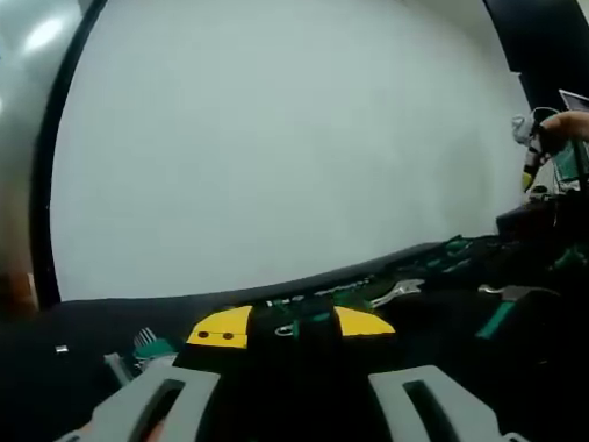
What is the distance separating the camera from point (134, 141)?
533 mm

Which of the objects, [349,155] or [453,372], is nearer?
[453,372]

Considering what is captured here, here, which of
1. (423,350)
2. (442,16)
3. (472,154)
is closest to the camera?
(423,350)

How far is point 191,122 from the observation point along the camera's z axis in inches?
23.20

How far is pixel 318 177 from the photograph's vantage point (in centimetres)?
70.1

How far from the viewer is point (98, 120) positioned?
19.42 inches

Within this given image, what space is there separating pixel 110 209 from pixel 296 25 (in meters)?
0.896

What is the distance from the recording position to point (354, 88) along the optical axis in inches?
30.42

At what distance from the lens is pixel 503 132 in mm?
1186

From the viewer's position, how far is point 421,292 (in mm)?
249

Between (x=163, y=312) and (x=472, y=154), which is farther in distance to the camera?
(x=472, y=154)

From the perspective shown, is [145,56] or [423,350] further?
[145,56]

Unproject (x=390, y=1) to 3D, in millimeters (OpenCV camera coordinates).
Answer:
(582, -1301, 950)

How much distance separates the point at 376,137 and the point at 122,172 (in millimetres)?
800

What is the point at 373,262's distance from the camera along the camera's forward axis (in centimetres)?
64.8

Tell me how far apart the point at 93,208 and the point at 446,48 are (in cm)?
191.9

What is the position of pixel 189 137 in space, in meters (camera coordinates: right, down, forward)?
(-0.280, -0.216, 0.587)

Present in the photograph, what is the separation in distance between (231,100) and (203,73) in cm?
13.3

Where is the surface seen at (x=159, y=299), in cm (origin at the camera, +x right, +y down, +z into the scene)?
(-31.6, 19.0, 49.8)

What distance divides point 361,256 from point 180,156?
59.4 centimetres

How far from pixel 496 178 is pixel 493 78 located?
105.7cm

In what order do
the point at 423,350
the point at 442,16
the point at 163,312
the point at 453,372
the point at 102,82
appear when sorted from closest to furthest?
1. the point at 453,372
2. the point at 423,350
3. the point at 163,312
4. the point at 102,82
5. the point at 442,16

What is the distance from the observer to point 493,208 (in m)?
1.031
